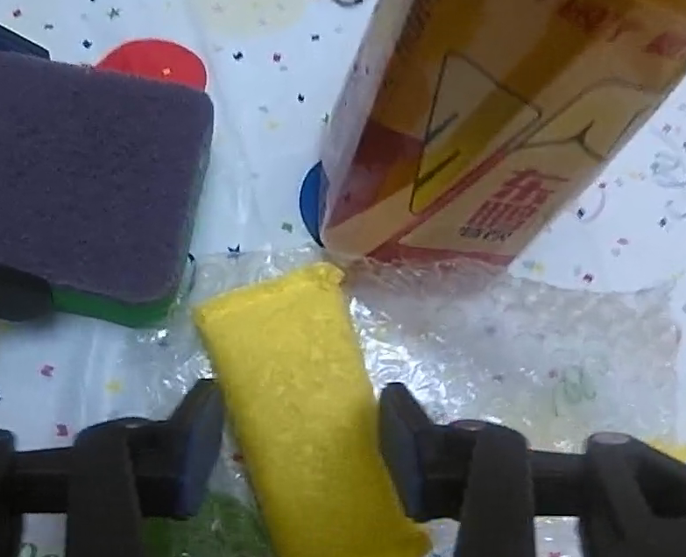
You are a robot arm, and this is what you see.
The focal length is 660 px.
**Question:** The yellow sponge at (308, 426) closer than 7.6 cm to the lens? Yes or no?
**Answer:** no

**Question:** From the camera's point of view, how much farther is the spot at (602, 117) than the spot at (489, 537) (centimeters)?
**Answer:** 3.6 cm

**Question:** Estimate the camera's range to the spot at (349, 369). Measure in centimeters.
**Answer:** 16.3 cm

